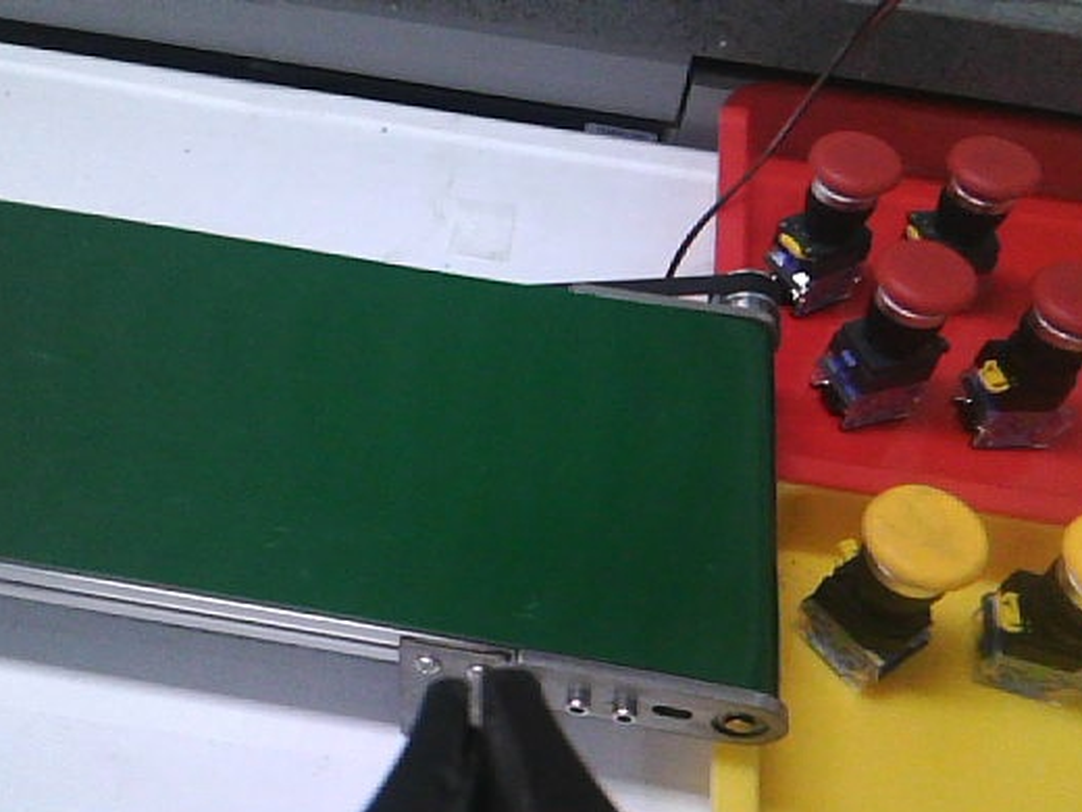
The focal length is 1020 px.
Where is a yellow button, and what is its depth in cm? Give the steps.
Pixel: (924, 540)
Opposite edges: (870, 556), (979, 520)
Span in pixels = √((979 − 870)² + (556 − 520)²) = 115 px
Physical span ≈ 3.7 cm
Depth = focal length × physical span / span in pixels = 1020 × 3.7 / 115 = 32.8 cm
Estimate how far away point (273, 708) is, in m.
0.35
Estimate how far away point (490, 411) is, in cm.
34.7
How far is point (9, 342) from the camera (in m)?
0.35
